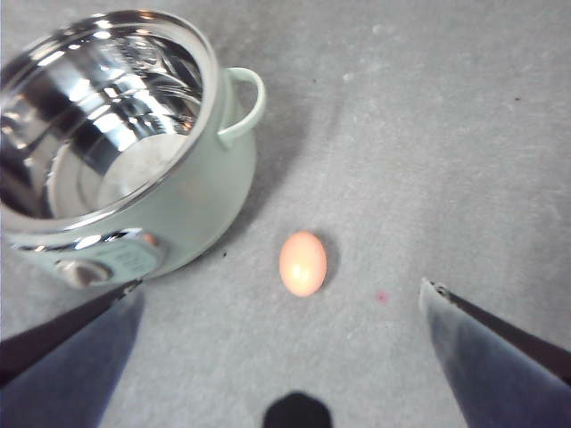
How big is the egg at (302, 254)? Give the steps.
Physical size ≈ 5.8 cm
Endpoints: (302, 231), (302, 296)
Apparent size = 296 - 231 = 65 px
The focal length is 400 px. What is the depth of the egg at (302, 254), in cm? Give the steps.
Distance = focal length × physical size / apparent size = 400 × 5.8 / 65 = 35.7 cm
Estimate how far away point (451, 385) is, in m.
0.068
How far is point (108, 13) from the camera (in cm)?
36.8
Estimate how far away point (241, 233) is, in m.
0.415
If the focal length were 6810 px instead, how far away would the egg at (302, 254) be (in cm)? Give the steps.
Distance = focal length × physical size / apparent size = 6810 × 5.8 / 65 = 607.7 cm
